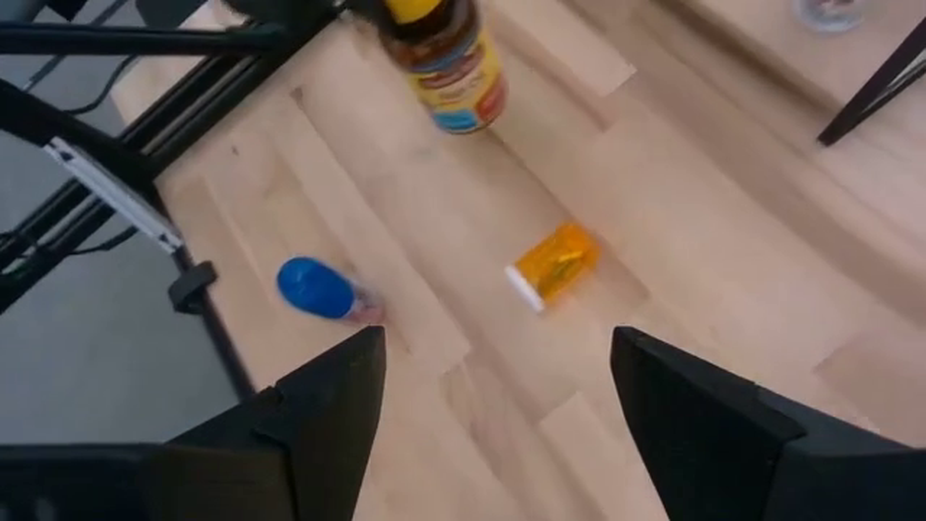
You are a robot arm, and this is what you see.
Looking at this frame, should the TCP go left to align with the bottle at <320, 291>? yes
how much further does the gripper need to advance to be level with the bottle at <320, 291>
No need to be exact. roughly 0.23 m
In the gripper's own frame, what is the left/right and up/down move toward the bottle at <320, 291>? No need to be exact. 0.12 m left and 0.09 m down
